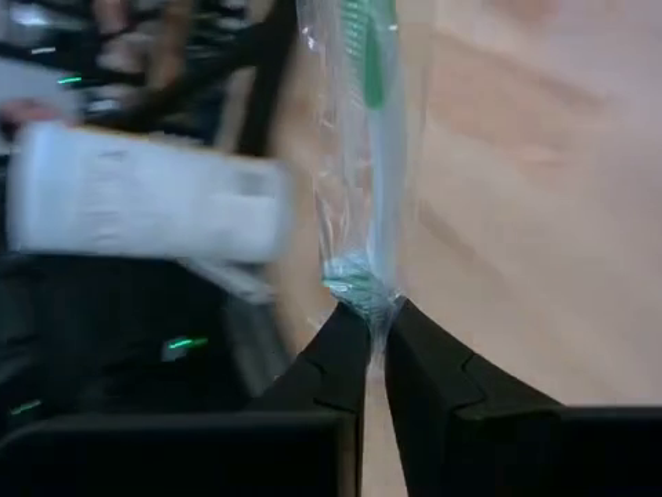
which one is more distant the surface at (202, 76) or the surface at (433, 108) surface at (202, 76)
Ranking the surface at (611, 69) and the surface at (166, 358) by distance from the camera, which comes out farther? surface at (166, 358)
dist the surface at (611, 69) to the surface at (433, 108) (millimeters)? Number only. 102
I need to know which is nearer the camera, the surface at (596, 47) or the surface at (297, 112). surface at (596, 47)
Give the 3D distance separating the surface at (29, 388) and the surface at (596, 47). In millimeters, please. Number only. 634
Estimate the camera's range to the surface at (29, 388). In millimeters, please. Number only. 533
Distance from the surface at (297, 112) to the surface at (166, 358) (millimeters)? Number only. 384
